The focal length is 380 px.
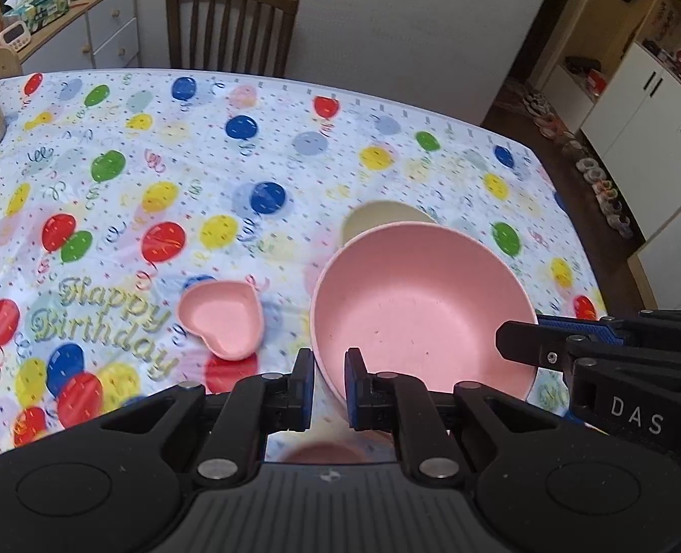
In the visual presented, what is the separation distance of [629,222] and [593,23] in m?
1.60

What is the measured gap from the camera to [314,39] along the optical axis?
103.1 centimetres

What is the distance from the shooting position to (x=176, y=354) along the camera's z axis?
290 millimetres

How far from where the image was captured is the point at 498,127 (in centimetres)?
209.3

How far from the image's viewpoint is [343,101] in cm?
53.6

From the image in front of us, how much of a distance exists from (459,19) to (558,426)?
1265mm

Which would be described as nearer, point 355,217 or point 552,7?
point 355,217

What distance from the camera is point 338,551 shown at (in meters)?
0.04

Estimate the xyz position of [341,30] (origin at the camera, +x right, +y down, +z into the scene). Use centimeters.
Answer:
(0.9, -77.0, 100.4)

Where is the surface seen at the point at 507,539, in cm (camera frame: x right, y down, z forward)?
(2.5, 3.9, 4.2)

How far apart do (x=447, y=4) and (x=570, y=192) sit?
148.3 centimetres

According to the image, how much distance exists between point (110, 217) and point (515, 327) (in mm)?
378

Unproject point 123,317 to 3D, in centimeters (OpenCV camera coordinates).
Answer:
(-19.0, 3.7, 29.3)

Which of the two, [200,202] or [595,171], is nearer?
[200,202]

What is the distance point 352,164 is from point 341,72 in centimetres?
87.1

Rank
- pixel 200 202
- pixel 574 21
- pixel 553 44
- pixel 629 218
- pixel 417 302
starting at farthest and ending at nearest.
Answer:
pixel 553 44
pixel 574 21
pixel 629 218
pixel 200 202
pixel 417 302

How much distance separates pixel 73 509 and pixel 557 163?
8.473ft

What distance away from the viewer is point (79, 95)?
42.7 cm

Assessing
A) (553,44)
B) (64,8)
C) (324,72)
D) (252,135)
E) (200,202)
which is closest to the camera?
(200,202)

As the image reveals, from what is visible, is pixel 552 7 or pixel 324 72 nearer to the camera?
pixel 324 72

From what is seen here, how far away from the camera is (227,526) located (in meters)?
0.05

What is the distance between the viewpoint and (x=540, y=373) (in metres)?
0.35

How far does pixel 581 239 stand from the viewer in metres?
1.70
